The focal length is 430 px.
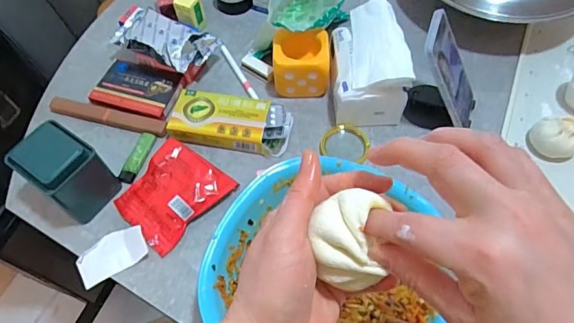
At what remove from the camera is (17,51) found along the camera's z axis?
96.9 centimetres

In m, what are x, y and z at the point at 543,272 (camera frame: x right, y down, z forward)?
(0.116, 0.050, 0.194)

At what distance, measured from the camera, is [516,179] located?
21.2 cm

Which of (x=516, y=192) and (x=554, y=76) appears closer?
(x=516, y=192)

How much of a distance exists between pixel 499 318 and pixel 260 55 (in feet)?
1.987

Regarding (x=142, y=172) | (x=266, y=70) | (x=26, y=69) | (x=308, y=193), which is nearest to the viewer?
(x=308, y=193)

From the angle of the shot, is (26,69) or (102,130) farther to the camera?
(26,69)

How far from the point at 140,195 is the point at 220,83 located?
231 millimetres

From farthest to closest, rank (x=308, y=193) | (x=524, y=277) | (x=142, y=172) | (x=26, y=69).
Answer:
1. (x=26, y=69)
2. (x=142, y=172)
3. (x=308, y=193)
4. (x=524, y=277)

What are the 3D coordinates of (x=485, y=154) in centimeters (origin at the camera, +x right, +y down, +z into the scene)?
(9.9, -0.3, 21.5)

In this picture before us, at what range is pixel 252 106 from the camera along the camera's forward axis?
63.3cm

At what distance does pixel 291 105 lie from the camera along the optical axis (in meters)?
0.678

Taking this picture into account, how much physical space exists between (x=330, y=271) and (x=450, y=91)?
1.350 ft

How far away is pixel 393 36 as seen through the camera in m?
0.586

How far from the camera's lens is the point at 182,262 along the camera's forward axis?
0.549 metres

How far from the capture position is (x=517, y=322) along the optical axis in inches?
7.67

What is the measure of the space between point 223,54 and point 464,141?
57.5 centimetres

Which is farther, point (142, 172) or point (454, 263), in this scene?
point (142, 172)

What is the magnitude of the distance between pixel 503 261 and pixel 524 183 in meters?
0.043

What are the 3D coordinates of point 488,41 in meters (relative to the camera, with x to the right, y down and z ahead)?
(0.351, -0.209, 0.750)

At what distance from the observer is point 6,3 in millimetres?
929

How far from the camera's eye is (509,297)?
19.3 cm

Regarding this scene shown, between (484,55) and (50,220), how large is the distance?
28.43 inches
